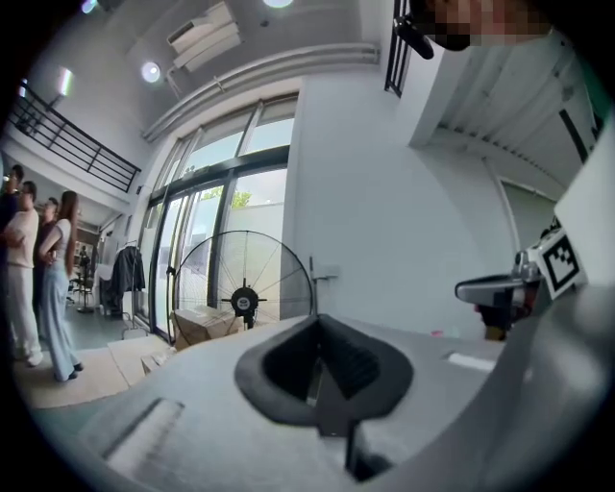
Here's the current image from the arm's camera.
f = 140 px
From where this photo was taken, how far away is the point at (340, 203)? 104.8 centimeters
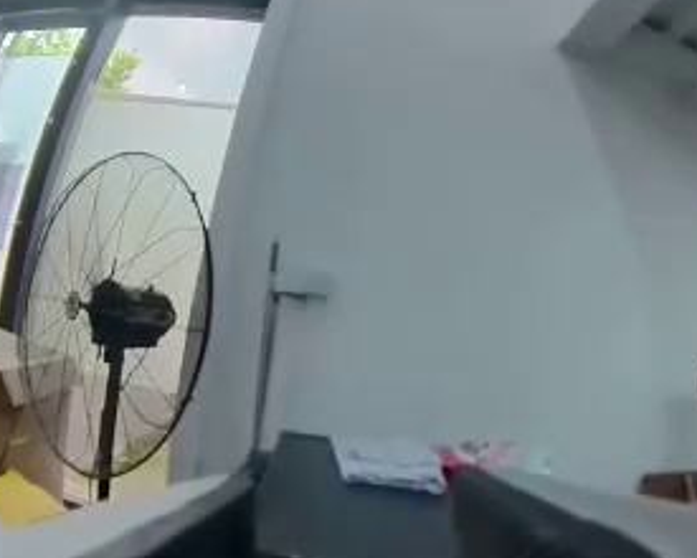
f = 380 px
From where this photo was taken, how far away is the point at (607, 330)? 122.9 centimeters
